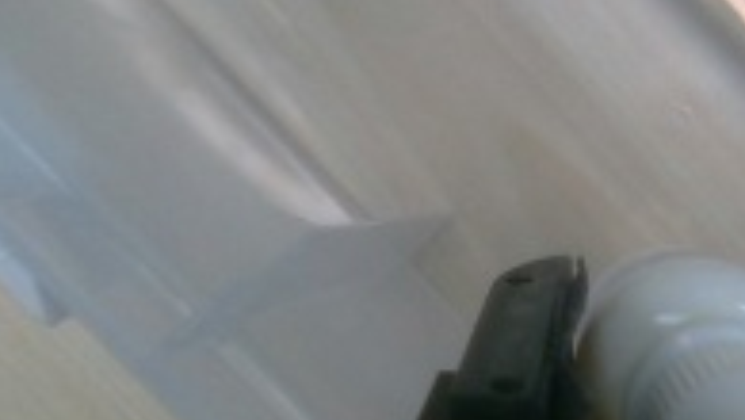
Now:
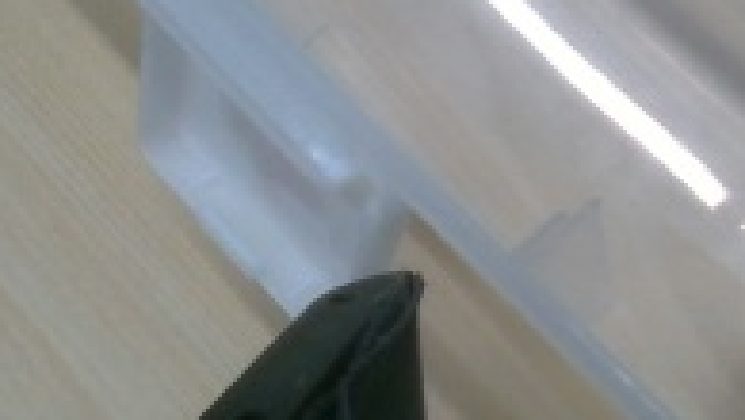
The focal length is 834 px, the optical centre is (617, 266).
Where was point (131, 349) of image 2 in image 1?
out of view
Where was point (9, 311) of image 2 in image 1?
out of view
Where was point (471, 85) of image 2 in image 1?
out of view
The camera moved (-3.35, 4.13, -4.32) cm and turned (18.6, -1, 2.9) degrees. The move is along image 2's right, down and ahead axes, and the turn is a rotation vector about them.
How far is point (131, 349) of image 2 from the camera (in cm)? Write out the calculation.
Match in image 1: out of view, so can't triangulate
Depth ≈ 23.2 cm
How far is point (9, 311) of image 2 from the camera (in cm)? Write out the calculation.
Match in image 1: out of view, so can't triangulate
Depth ≈ 23.5 cm
